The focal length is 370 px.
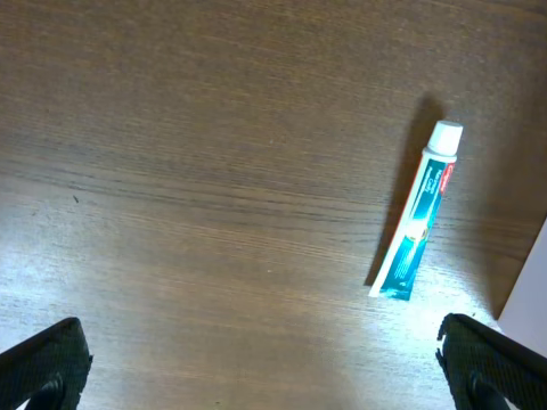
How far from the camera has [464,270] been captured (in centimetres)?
29.9

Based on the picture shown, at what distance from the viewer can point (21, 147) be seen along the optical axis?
0.257 meters

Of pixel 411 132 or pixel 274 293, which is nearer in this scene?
pixel 411 132

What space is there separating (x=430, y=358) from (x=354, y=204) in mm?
176

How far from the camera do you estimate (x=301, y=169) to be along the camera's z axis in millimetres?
264

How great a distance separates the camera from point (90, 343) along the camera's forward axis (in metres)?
0.333

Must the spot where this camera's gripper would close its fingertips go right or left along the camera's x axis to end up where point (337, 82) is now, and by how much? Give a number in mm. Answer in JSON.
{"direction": "right", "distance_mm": 44}

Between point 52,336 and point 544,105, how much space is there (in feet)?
0.974

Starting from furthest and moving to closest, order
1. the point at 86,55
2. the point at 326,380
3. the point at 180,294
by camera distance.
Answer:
the point at 326,380 → the point at 180,294 → the point at 86,55

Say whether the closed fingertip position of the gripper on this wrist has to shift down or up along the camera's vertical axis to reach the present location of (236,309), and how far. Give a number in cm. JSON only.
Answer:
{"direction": "down", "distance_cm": 5.5}

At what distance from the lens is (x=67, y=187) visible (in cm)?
27.0

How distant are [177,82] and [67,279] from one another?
0.190 meters

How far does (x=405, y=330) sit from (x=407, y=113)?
0.191 metres

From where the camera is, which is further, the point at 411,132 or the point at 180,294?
the point at 180,294

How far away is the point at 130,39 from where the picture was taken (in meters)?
0.229

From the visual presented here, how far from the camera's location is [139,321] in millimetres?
322

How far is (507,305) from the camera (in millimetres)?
309

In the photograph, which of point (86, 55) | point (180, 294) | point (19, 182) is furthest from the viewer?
point (180, 294)

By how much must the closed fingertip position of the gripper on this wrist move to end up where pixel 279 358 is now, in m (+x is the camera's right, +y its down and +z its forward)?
(0.008, 0.107, 0.244)

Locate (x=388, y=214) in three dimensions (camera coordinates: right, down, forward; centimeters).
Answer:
(8.6, 0.7, 27.8)

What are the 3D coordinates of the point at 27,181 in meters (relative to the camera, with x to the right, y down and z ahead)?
(-0.181, -0.017, 0.268)

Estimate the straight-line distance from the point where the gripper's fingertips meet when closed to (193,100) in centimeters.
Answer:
18.8

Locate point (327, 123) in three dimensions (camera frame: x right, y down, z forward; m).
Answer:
(0.036, -0.055, 0.250)

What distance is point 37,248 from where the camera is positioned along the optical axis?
0.958ft

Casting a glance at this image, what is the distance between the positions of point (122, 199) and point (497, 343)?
25.6 centimetres

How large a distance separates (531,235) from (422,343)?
5.08 inches

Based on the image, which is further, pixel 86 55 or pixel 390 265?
pixel 390 265
